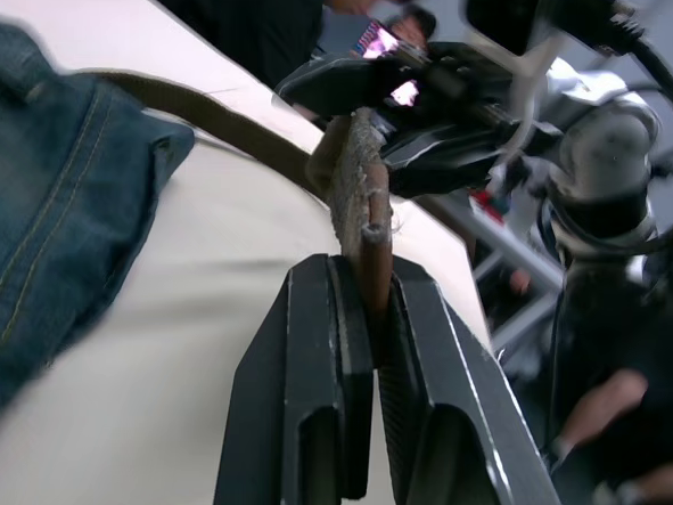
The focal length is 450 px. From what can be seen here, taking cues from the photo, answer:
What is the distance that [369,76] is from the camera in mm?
210

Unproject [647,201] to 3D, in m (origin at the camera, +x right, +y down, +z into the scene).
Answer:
(0.209, -0.035, 0.300)

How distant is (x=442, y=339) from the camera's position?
6.6 cm

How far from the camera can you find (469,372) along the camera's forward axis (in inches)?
2.46

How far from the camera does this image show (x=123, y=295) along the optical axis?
0.672 ft

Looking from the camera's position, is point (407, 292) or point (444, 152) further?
point (444, 152)

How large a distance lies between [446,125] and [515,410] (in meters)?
0.16

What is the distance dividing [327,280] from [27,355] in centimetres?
12.5

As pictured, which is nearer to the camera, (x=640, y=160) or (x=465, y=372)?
(x=465, y=372)

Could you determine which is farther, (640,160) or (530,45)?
(640,160)

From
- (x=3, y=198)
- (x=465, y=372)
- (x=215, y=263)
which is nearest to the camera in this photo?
(x=465, y=372)

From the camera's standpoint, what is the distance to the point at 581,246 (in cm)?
33.2

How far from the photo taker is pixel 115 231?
0.21 m

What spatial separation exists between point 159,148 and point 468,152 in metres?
0.17

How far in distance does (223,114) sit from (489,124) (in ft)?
0.71

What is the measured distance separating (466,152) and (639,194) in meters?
0.18

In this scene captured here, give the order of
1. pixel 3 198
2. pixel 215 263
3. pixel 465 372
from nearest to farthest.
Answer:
pixel 465 372
pixel 3 198
pixel 215 263

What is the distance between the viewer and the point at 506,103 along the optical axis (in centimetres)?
19.8

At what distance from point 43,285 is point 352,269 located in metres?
0.14

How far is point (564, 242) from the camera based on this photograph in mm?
344

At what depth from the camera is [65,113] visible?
0.744 ft

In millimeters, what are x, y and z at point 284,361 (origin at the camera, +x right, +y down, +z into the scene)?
(-8, 16, 64)

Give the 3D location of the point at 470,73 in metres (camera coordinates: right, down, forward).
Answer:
(0.058, -0.078, 0.194)
